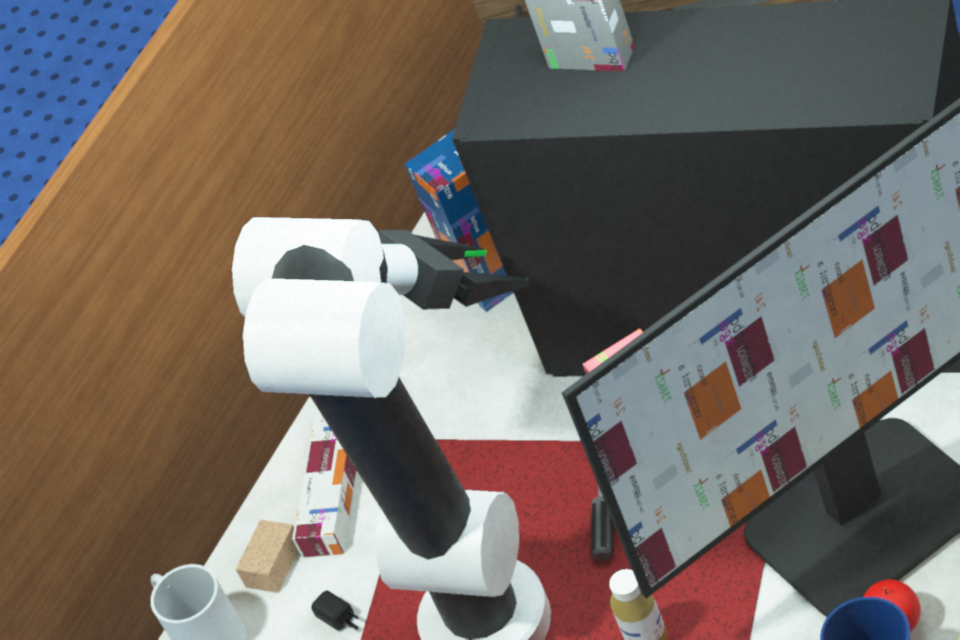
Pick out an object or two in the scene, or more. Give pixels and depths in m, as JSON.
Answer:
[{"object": "bottle", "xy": [635, 609], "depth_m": 2.831}, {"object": "mug", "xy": [194, 606], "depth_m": 3.058}]

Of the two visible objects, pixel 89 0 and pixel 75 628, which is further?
pixel 89 0

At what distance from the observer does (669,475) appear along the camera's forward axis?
105.64 inches

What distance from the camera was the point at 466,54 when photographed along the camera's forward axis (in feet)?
11.87

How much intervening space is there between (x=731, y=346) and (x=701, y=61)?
37.5 cm

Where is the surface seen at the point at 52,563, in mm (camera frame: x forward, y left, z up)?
(3056, 466, -266)

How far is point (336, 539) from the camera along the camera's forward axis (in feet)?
10.06

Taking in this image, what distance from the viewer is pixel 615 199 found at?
9.553 feet

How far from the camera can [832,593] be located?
285.9cm

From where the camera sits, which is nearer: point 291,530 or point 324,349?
point 324,349

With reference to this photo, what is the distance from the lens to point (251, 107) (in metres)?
3.22

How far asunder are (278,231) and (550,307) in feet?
1.47

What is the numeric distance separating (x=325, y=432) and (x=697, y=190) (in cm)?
55.4

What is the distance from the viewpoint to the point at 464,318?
3267 mm

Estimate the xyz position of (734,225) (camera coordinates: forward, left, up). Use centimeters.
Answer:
(290.5, -26.4, 9.8)

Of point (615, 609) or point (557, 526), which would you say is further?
point (557, 526)

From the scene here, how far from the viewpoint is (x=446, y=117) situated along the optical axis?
360.5 centimetres

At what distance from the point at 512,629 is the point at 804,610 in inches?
11.89
